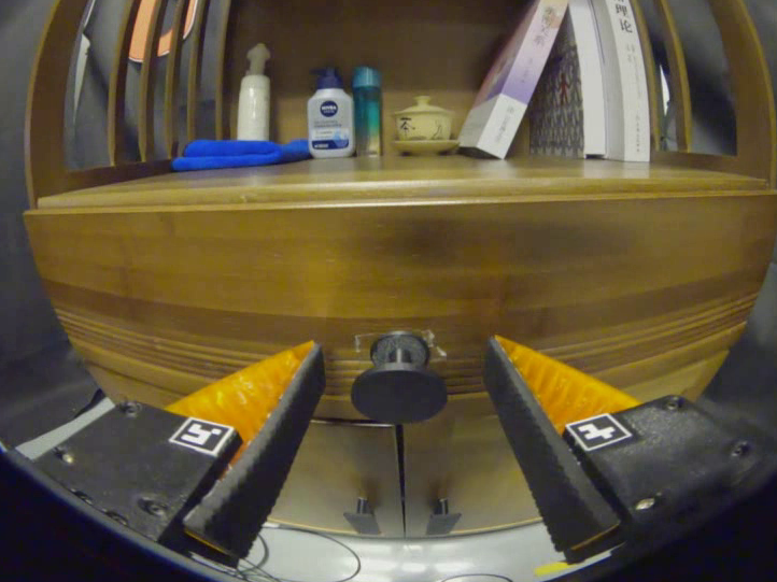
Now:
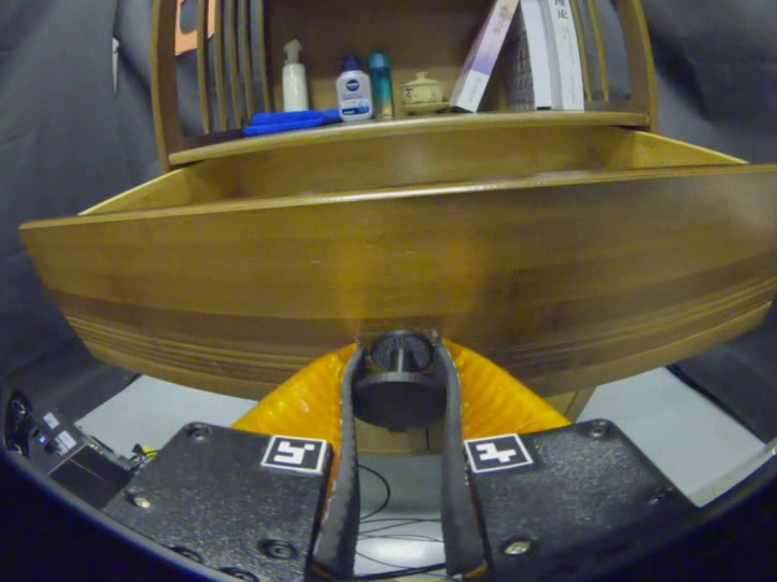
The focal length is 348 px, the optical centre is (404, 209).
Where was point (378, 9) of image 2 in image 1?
[373, 11]
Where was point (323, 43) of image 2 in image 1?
[299, 52]
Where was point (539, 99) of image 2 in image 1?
[589, 143]
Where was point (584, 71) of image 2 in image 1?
[652, 108]
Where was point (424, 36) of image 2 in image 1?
[429, 50]
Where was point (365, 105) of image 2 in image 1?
[344, 138]
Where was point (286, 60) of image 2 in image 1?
[248, 71]
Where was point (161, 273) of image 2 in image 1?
moved
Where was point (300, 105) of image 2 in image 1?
[258, 132]
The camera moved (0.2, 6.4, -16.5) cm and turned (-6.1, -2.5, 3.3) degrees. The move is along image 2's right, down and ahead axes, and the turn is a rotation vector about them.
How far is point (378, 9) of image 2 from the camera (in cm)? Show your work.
In image 1: (373, 11)
Lens distortion: too large to triangulate
Estimated depth: about 57.2 cm
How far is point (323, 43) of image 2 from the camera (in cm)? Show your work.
In image 1: (299, 52)
Lens distortion: too large to triangulate
Estimated depth: about 59.5 cm
